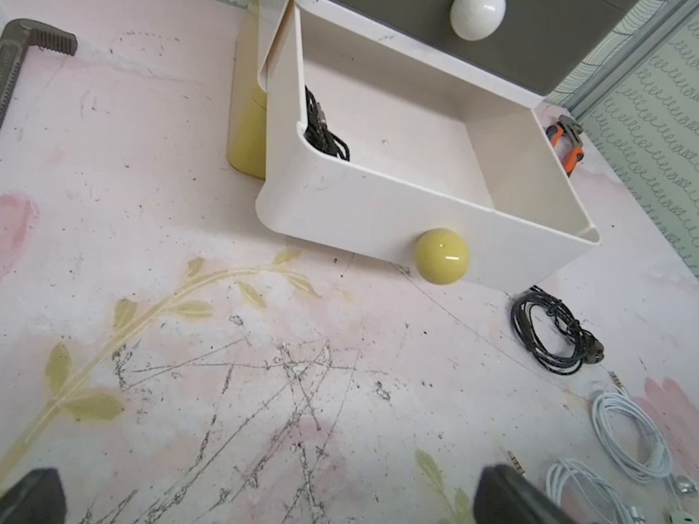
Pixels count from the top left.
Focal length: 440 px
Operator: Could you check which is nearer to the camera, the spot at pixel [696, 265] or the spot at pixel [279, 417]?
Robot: The spot at pixel [279, 417].
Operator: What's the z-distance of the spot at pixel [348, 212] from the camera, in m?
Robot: 0.234 m or so.
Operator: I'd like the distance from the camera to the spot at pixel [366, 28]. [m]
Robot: That's 0.274 m.
